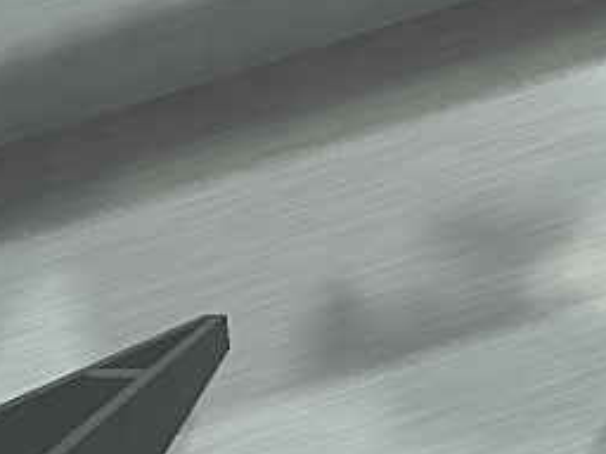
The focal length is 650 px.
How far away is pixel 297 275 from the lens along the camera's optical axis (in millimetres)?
148

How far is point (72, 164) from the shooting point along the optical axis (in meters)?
0.164

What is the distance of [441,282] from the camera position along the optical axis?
5.45 inches

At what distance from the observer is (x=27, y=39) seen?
0.118 meters

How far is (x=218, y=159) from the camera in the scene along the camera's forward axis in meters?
0.154

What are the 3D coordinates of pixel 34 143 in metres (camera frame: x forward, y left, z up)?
(0.166, 0.058, 0.020)

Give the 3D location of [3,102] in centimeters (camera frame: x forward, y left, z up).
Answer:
(14.3, 5.5, 2.5)

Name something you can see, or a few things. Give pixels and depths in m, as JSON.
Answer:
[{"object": "bin", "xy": [543, 173], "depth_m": 0.132}]

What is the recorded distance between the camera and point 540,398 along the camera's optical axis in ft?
0.432

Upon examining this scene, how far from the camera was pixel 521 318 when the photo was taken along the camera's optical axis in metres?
0.133

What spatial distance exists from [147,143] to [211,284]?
35 millimetres

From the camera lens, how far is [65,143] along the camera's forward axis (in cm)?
16.4
